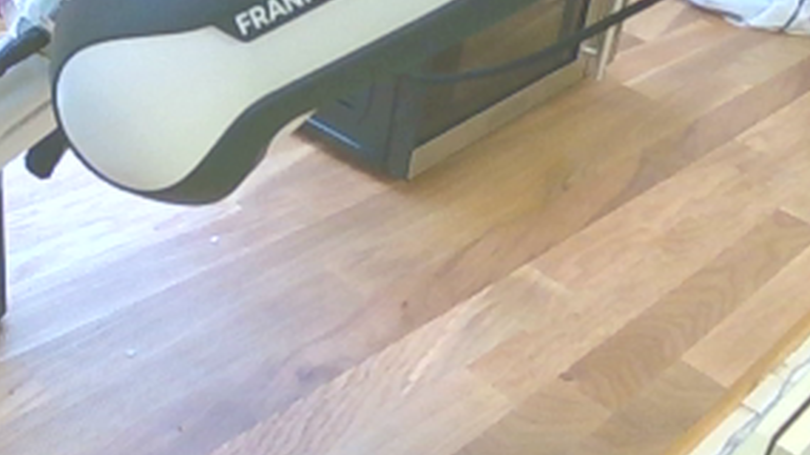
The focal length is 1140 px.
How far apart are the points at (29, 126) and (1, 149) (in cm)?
2.1
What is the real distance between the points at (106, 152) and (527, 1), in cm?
17.6
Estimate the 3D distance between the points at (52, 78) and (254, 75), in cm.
9.0
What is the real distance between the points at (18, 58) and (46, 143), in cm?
18.5
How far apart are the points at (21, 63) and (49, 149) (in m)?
0.172
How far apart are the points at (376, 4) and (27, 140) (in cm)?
30.0
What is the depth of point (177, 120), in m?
0.426
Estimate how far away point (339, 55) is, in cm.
40.0
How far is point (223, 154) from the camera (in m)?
0.431
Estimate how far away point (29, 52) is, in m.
0.556
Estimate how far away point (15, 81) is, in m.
0.558
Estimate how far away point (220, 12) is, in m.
0.408
